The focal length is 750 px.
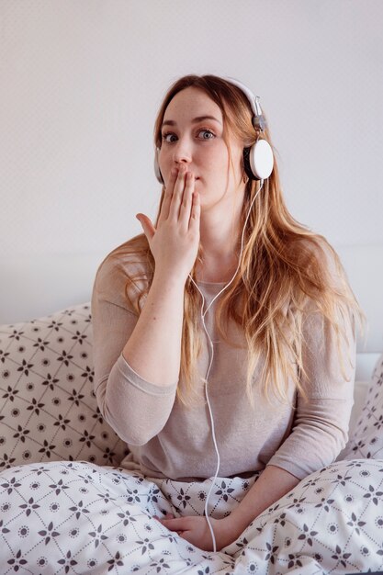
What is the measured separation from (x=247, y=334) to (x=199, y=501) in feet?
0.98

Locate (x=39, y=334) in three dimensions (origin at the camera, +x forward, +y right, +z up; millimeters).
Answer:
(1599, -322, -101)

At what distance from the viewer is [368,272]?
1.83 metres

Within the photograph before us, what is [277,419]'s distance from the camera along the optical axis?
1.33 m

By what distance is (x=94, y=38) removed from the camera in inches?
74.0

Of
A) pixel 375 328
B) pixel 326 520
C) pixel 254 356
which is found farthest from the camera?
pixel 375 328

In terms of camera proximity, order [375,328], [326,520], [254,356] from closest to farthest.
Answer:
[326,520] < [254,356] < [375,328]

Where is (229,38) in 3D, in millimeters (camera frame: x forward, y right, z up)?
(1909, 96, 633)

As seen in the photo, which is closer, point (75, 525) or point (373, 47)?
point (75, 525)

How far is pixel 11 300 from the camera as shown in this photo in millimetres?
1787

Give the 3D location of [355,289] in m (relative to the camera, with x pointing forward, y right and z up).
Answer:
(1.83, 0.40, -0.01)

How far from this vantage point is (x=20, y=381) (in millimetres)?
1534

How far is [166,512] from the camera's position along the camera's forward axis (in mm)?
1315

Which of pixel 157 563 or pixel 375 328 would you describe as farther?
pixel 375 328

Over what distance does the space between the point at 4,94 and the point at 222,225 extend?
0.81 m

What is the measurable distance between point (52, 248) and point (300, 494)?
1027 millimetres

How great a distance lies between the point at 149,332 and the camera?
3.96 feet

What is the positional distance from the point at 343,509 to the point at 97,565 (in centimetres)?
35

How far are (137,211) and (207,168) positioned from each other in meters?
0.65

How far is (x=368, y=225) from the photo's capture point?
196 cm

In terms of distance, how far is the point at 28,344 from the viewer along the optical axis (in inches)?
62.3

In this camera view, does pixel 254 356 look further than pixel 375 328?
No

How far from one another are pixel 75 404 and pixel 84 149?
2.27 feet
